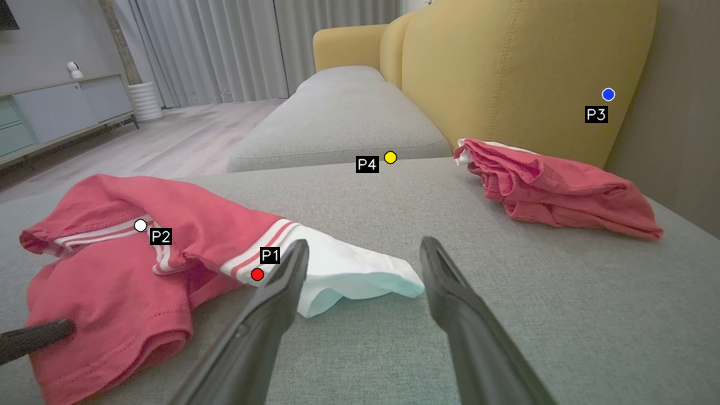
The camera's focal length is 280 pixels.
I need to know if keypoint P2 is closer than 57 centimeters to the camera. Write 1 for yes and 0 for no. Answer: 1
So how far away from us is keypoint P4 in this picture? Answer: approx. 65.0 centimeters
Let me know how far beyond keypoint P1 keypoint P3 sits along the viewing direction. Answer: approx. 33.5 centimeters
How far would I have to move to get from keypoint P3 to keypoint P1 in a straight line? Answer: approx. 70.2 centimeters
